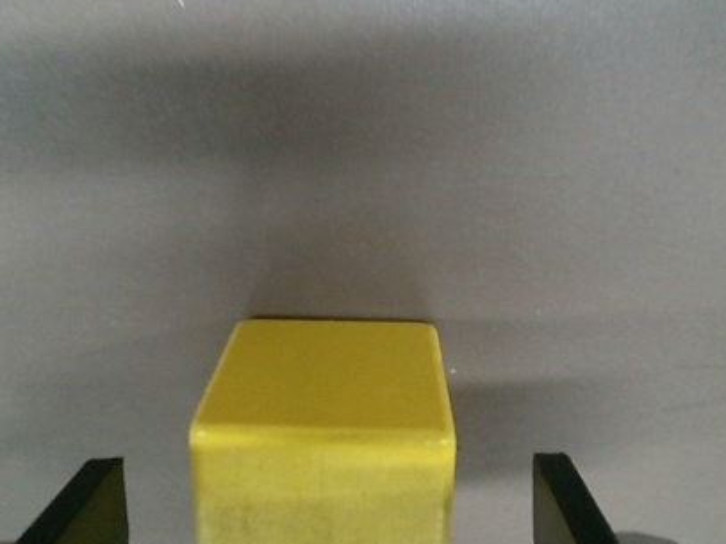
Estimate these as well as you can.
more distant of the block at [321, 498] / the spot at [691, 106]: spot at [691, 106]
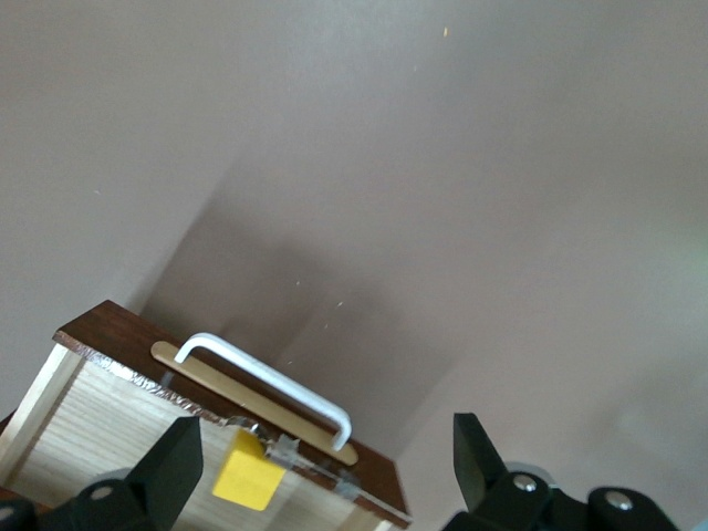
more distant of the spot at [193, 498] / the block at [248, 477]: spot at [193, 498]
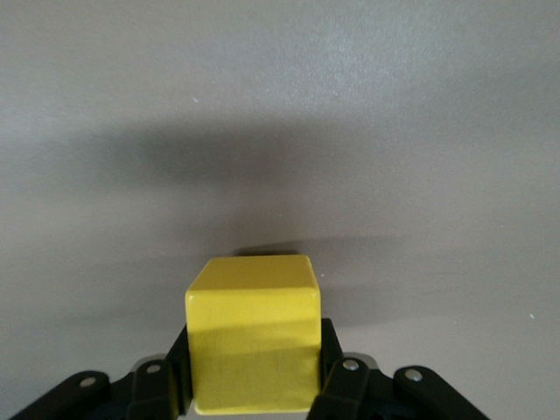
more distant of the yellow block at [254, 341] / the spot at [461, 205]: spot at [461, 205]
